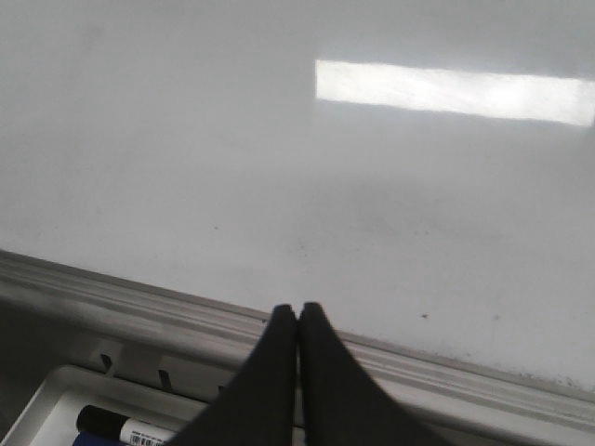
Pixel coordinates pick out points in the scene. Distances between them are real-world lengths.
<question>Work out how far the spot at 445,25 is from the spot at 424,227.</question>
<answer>8.5 centimeters</answer>
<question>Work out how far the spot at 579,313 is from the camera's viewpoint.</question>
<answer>17.1 centimeters</answer>
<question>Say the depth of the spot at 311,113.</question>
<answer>19.2 centimeters</answer>
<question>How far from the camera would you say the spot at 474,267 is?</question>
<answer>17.6 centimeters</answer>
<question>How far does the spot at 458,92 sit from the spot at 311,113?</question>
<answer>6.1 centimeters</answer>
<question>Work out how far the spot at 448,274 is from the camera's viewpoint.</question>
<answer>17.8 centimeters</answer>
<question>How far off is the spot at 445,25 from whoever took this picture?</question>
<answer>19.1 centimeters</answer>
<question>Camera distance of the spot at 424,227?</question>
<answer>18.0 centimeters</answer>
